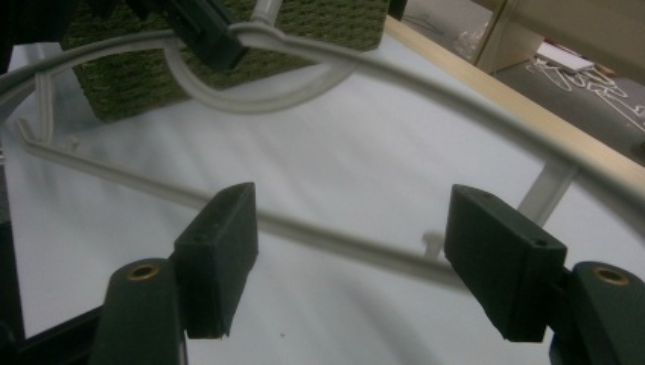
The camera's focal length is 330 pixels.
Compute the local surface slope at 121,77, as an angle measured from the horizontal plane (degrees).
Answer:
86
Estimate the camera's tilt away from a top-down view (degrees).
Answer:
42
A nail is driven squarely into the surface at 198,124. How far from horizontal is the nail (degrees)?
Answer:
90
